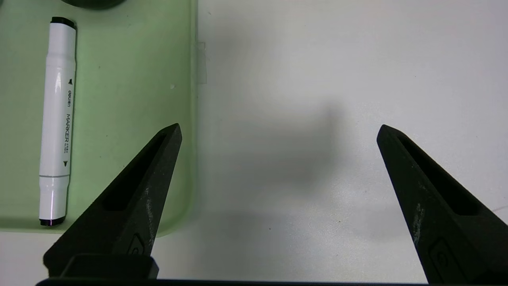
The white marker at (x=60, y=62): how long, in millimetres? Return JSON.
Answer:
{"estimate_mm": 151}
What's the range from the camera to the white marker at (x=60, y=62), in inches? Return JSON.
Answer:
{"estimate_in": 7.3}
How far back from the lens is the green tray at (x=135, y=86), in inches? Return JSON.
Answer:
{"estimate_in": 7.6}
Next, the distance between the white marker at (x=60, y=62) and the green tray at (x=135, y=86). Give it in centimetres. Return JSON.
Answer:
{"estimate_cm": 5.3}
